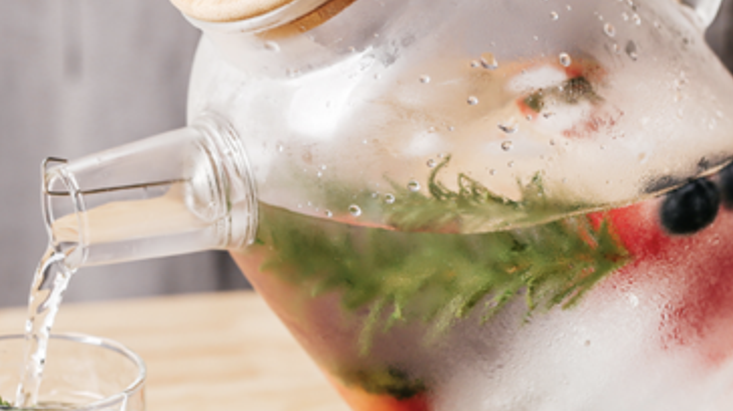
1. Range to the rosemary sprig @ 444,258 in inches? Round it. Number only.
22
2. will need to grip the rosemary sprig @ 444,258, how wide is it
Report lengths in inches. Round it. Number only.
2
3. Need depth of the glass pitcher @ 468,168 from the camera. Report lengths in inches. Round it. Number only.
21
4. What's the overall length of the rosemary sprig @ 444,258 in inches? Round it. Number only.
4
